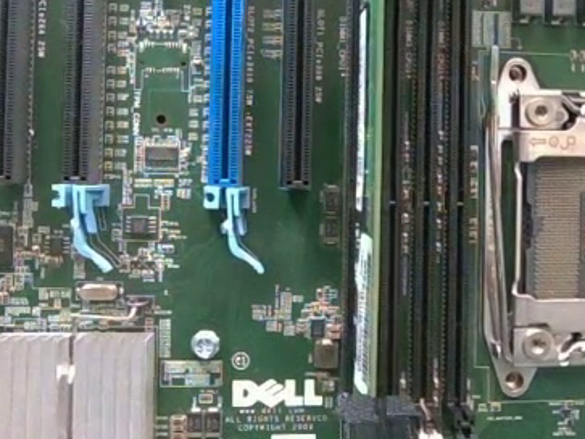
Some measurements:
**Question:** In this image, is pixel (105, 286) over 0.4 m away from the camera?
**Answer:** no

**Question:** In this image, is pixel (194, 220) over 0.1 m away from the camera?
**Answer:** yes

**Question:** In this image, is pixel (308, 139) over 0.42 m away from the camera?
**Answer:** no

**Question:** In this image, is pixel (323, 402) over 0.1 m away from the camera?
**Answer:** yes

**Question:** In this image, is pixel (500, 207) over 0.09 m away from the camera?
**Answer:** yes

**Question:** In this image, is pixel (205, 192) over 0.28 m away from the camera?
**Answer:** no

